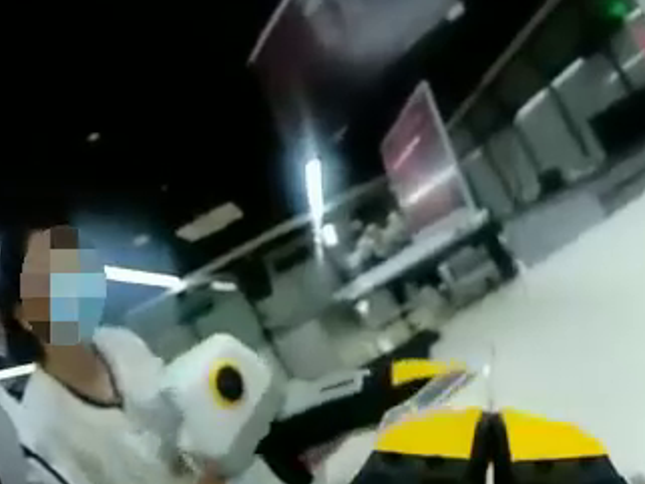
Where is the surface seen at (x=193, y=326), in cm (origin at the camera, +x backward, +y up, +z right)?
(-522.8, -104.9, -170.5)

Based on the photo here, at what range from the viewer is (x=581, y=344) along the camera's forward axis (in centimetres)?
30.5

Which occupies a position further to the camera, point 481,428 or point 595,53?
point 595,53

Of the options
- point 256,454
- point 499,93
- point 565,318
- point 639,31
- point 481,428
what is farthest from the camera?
point 499,93

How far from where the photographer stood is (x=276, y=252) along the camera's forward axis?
5257 mm

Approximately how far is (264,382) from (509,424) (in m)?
0.20

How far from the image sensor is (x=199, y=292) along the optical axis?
17.316 feet

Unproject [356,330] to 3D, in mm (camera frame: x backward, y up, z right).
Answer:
(-4160, -867, 311)

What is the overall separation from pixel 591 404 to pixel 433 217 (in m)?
0.62

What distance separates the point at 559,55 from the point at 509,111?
1060 millimetres

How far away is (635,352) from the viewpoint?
0.772 feet

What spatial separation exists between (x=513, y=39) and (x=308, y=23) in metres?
4.09

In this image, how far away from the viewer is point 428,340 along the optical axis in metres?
0.61

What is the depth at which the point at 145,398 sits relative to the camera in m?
0.23

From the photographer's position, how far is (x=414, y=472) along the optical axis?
0.07 metres

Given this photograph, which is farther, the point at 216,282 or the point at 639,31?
the point at 216,282

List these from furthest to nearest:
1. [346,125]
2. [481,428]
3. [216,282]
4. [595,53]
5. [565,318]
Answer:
[216,282] → [595,53] → [346,125] → [565,318] → [481,428]

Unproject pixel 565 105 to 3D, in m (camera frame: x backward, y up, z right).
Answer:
(-3.579, 1.390, 2.359)

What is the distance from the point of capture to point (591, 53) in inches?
118.56

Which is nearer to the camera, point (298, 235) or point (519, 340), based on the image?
point (519, 340)

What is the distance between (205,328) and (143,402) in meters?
5.26

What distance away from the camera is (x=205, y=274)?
5.27 metres

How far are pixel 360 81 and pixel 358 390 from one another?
662mm
